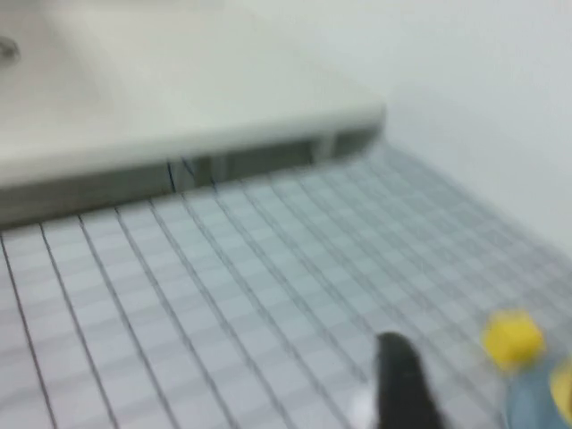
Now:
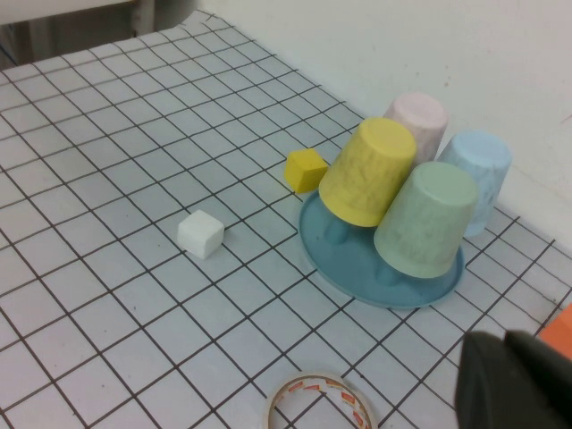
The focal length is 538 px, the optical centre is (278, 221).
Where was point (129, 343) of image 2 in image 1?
out of view
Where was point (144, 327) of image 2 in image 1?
out of view
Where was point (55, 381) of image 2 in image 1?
out of view
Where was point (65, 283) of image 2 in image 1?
out of view
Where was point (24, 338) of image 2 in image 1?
out of view
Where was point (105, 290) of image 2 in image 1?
out of view
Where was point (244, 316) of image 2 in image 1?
out of view
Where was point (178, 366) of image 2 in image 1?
out of view
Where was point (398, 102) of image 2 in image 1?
out of view
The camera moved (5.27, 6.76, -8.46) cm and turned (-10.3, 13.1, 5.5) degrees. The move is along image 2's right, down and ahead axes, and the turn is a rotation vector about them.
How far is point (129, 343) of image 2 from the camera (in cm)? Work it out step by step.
In image 1: out of view, so can't triangulate
Depth ≈ 44.9 cm
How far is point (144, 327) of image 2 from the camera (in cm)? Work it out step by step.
In image 1: out of view, so can't triangulate
Depth ≈ 46.2 cm
